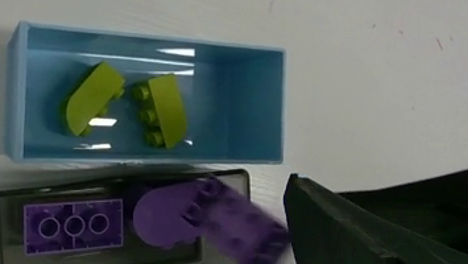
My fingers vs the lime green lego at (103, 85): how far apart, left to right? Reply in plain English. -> The lateral shift required before the jaws line up with the lime green lego at (103, 85) is 1.1 inches to the left.
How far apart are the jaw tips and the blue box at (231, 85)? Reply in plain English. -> The Euclidean distance from the gripper fingertips to the blue box is 9.8 inches.
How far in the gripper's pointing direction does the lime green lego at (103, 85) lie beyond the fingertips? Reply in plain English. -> The forward distance from the fingertips along the tool axis to the lime green lego at (103, 85) is 5.7 inches.
